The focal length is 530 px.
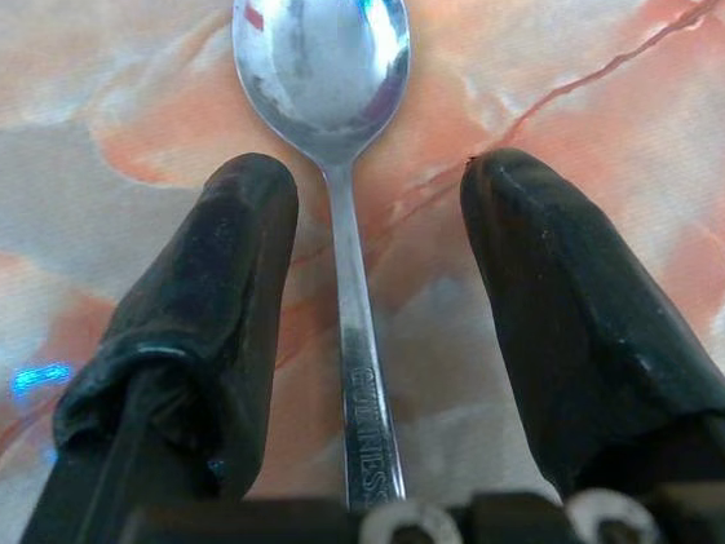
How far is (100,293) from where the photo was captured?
110mm

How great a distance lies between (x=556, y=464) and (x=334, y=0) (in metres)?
0.102

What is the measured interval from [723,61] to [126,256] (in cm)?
15.8

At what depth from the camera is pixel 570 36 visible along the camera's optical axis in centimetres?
13.5

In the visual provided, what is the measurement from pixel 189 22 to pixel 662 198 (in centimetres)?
12.6

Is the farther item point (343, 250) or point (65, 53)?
point (65, 53)

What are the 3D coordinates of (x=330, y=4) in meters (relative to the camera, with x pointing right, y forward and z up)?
(-0.007, 0.114, 0.059)

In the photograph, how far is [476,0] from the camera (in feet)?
0.449

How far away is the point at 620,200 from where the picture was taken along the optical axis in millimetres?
122

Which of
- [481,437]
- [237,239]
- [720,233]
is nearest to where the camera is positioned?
[237,239]

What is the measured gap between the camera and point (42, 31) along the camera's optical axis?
133 mm

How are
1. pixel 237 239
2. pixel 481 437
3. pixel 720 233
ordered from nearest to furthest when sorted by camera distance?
pixel 237 239, pixel 481 437, pixel 720 233

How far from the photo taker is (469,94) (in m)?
0.132

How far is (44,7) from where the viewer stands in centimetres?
13.4

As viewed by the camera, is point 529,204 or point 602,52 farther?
point 602,52

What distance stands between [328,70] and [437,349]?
0.065 m

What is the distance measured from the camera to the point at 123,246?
4.47 inches

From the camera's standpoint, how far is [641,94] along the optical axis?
13.2cm

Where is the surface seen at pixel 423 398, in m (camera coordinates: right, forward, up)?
(0.012, 0.103, -0.025)

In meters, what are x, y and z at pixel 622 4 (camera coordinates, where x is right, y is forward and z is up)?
(0.070, 0.137, 0.072)

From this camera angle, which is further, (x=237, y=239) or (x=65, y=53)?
(x=65, y=53)

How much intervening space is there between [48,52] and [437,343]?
4.73 inches

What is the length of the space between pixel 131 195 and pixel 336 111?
5.0 centimetres
